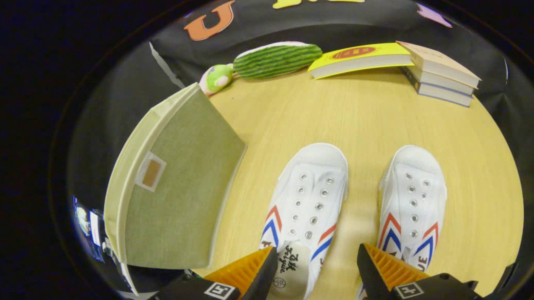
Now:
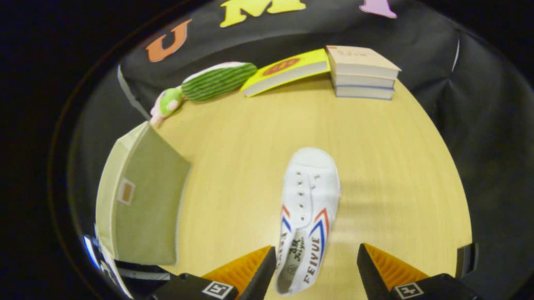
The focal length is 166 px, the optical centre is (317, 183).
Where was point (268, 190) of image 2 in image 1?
[358, 191]
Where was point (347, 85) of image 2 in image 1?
[430, 83]
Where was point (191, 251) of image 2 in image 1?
[234, 255]
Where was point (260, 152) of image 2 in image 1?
[345, 141]
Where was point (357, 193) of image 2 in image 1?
[451, 205]
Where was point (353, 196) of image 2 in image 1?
[448, 208]
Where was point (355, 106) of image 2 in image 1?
[436, 107]
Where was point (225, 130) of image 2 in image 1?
[292, 110]
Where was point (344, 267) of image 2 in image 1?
hidden
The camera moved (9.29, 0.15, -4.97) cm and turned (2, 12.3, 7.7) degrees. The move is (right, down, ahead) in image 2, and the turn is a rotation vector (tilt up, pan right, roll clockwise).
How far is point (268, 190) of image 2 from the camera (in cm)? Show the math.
Same point in image 1: (358, 191)
Lens distortion: small
Without the rotation = (358, 191) rotated by (-2, -12.3, -7.7) degrees = (323, 193)
Disparity in x = 323 − 268 = 55 px
Pixels from centre = 323 − 317 = 6 px
Depth = (focal length × move right − pixels from centre × move ahead) ÷ disparity = (166 × 9.29 − 6 × (-4.97)) ÷ 55 = (1542.14 − (-29.82)) ÷ 55 = 1571.96 ÷ 55 = 28.6 cm
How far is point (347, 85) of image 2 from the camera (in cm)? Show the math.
Same point in image 1: (430, 83)
Lens distortion: too large to triangulate
Estimated depth ≈ 35.8 cm
